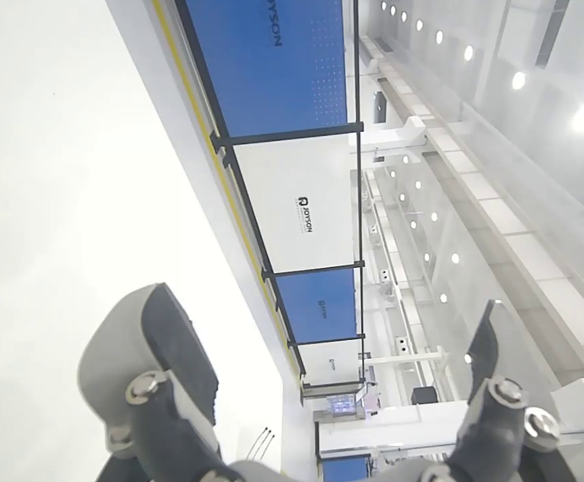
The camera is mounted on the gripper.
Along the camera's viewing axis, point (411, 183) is 6.27 m out.
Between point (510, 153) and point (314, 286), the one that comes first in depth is point (314, 286).
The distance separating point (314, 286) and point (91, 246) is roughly 2.57 m.
